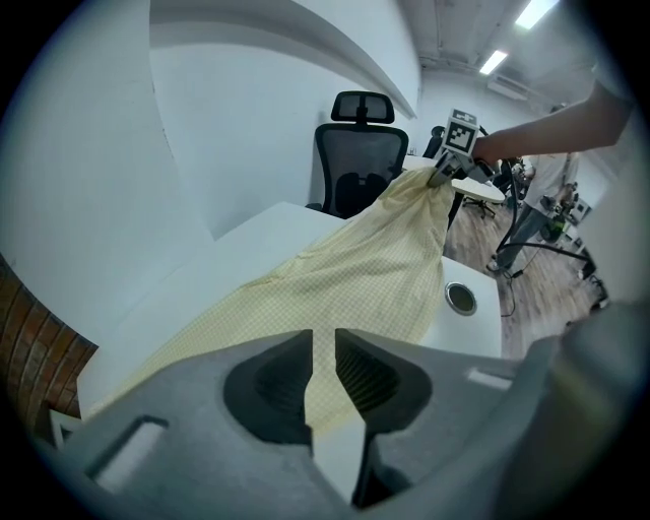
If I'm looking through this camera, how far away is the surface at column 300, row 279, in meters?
Roughly 0.270 m.
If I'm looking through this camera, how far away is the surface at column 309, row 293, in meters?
Roughly 0.260 m.
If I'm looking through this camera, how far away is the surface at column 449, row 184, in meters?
Roughly 0.307 m.
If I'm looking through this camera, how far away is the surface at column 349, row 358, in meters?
Roughly 0.088 m.
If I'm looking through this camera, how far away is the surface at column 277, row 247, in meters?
Roughly 0.306 m.
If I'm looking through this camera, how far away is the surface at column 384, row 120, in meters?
Roughly 0.657 m.
